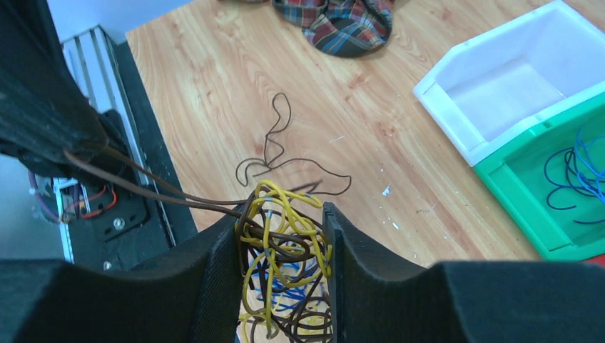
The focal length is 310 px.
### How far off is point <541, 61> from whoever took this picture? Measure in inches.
approx. 15.1 inches

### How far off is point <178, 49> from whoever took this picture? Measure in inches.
approx. 20.1 inches

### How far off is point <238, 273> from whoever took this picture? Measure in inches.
approx. 4.4 inches

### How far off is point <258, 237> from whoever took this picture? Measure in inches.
approx. 5.0 inches

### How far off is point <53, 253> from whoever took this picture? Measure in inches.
approx. 15.5 inches

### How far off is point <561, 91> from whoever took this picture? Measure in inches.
approx. 15.0 inches

